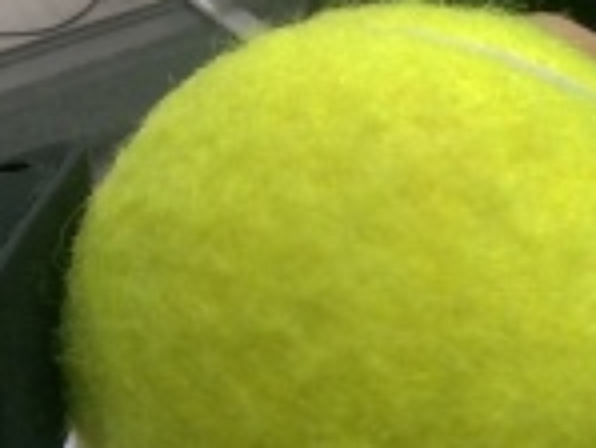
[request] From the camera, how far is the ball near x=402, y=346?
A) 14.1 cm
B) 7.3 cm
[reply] B)
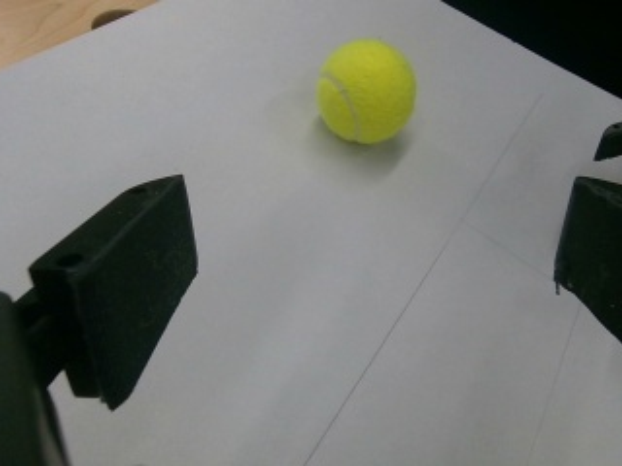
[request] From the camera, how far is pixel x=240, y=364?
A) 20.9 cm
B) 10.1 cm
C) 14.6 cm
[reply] A)
